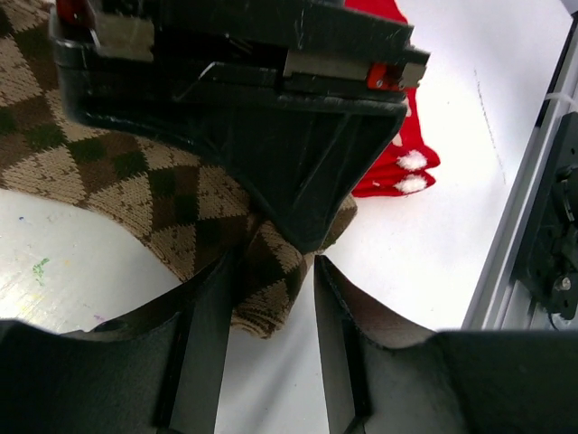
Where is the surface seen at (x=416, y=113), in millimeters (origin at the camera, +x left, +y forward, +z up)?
(-89, 242, 73)

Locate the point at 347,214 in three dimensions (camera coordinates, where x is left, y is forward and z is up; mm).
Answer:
(-29, 175, 2)

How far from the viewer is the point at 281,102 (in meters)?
0.094

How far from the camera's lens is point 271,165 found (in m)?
0.118

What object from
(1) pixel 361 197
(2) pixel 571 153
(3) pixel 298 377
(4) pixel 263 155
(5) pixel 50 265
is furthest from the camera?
(2) pixel 571 153

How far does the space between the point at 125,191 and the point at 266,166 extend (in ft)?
0.216

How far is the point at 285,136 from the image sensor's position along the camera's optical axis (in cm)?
11.2

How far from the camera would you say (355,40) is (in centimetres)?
8.8

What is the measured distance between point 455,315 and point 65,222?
0.767ft

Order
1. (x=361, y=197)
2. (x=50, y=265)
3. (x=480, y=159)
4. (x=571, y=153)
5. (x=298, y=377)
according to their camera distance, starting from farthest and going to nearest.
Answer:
(x=571, y=153), (x=480, y=159), (x=361, y=197), (x=298, y=377), (x=50, y=265)

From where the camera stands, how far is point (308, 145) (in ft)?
0.388

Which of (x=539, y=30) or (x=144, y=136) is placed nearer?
(x=144, y=136)

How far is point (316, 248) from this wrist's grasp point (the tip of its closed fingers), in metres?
0.023

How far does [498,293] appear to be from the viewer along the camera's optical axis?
0.258 metres

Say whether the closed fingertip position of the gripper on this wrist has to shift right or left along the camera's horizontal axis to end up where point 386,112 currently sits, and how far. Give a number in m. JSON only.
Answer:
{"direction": "right", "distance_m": 0.038}

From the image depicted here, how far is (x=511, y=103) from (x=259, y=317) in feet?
1.018

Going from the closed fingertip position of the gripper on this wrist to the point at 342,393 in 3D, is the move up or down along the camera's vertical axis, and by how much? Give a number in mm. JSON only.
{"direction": "down", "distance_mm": 19}

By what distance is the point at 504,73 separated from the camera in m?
0.319

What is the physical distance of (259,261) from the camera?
15.0 cm

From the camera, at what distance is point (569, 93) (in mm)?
366

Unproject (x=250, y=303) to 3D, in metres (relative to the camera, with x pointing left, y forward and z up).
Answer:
(0.015, 0.145, -0.034)

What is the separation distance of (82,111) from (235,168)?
45 mm

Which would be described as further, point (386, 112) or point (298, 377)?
point (298, 377)

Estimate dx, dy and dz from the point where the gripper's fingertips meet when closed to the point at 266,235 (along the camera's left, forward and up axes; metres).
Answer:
(0.003, 0.005, 0.011)

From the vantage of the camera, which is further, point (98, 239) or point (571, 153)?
point (571, 153)

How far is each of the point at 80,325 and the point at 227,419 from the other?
7.6cm
